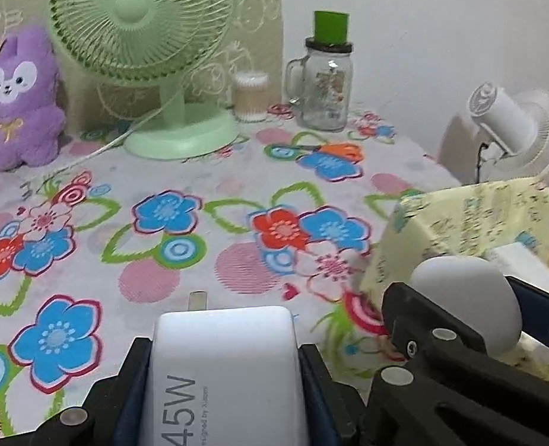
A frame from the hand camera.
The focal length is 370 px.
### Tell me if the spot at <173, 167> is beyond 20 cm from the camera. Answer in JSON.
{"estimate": true}

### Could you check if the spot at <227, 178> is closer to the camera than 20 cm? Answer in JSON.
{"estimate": false}

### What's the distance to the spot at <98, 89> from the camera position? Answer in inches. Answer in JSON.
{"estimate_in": 21.0}

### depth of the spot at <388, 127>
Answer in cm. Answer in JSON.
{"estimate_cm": 59.4}

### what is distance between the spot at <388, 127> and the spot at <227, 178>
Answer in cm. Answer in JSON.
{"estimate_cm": 32.1}

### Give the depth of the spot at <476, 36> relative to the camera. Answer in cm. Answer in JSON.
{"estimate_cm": 68.5}

